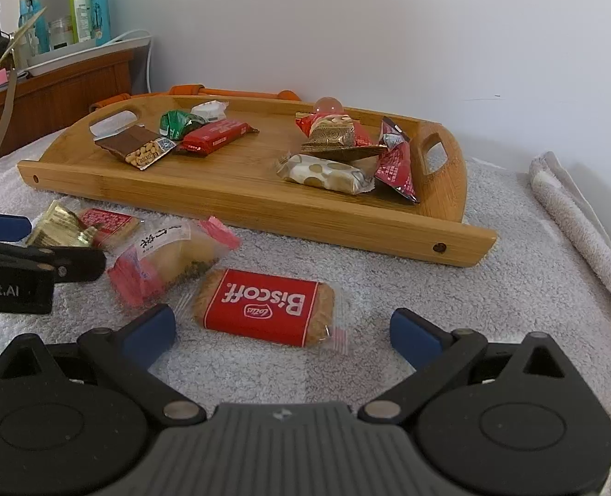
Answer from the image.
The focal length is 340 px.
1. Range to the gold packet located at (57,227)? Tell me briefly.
The camera is 7.0 inches from the gold packet located at (57,227).
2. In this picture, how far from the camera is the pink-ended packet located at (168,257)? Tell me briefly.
The pink-ended packet located at (168,257) sits about 6.1 inches away.
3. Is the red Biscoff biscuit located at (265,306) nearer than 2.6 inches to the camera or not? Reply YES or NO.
NO.
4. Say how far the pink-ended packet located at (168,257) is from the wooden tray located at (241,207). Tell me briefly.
About 2.3 inches, straight-line.
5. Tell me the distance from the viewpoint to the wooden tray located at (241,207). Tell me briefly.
7.7 inches or so.
